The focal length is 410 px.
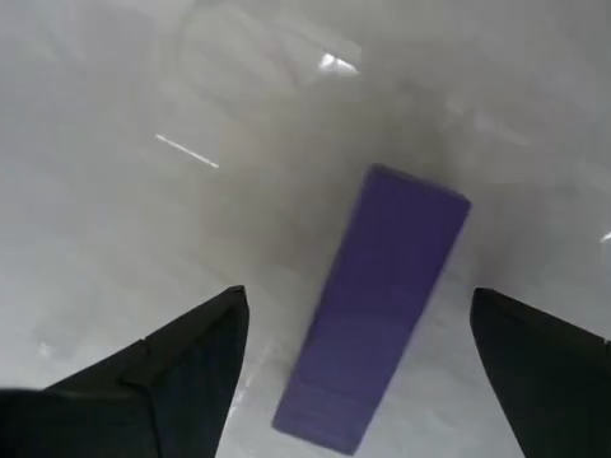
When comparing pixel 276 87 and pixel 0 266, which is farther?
pixel 0 266

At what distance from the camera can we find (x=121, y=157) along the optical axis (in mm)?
121

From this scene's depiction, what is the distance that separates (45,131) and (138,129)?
0.029 metres

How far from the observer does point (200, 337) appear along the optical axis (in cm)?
7.7

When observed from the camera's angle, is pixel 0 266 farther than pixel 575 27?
Yes

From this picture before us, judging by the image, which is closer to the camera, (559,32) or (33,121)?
(559,32)

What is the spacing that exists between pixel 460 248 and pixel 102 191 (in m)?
0.104

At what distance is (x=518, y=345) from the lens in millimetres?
83

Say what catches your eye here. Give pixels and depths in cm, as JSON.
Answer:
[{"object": "purple block", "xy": [374, 308], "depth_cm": 10.3}]

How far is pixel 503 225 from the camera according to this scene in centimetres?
10.6

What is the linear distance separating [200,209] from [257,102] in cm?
3.4

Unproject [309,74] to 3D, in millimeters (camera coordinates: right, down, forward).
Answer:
(1, -40, 107)

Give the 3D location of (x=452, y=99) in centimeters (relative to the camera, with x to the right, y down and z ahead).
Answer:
(3.7, -3.3, 10.2)

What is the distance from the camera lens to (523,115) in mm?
100

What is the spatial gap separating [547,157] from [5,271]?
164mm

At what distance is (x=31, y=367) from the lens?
0.141 metres

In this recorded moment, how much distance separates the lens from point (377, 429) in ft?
0.407

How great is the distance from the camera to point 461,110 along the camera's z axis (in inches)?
4.04
